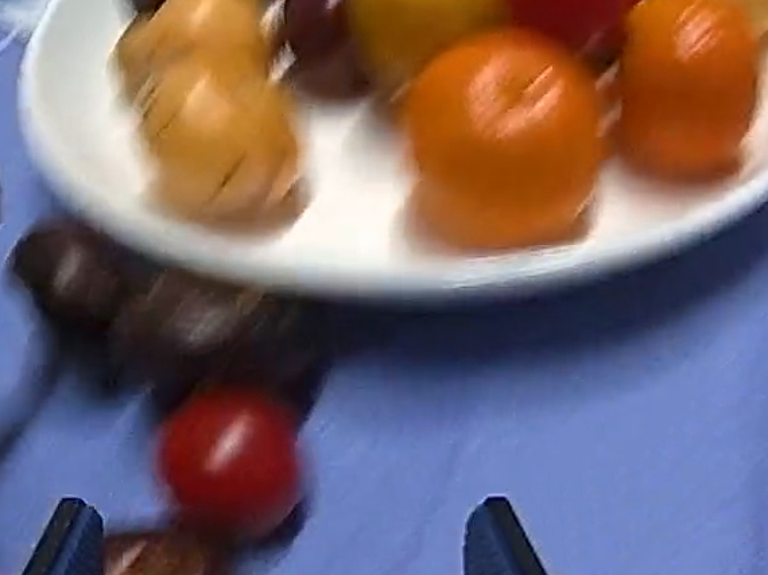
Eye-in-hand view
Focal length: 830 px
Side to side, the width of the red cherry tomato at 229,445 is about 2.8 cm.
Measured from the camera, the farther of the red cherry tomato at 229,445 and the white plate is the white plate.
